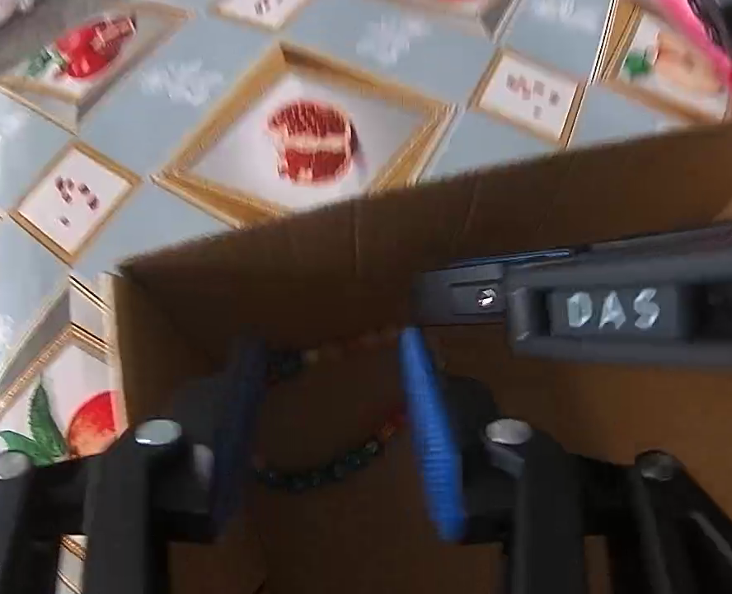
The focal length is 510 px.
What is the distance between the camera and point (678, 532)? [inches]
Roughly 2.3 inches from the viewpoint.
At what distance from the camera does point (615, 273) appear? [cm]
Maybe 7.6 centimeters.
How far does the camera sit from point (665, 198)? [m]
Roughly 0.193 meters from the viewpoint.
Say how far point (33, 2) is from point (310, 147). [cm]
About 138.1 centimeters apart.
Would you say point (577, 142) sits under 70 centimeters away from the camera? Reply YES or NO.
YES
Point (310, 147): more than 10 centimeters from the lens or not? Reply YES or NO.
YES
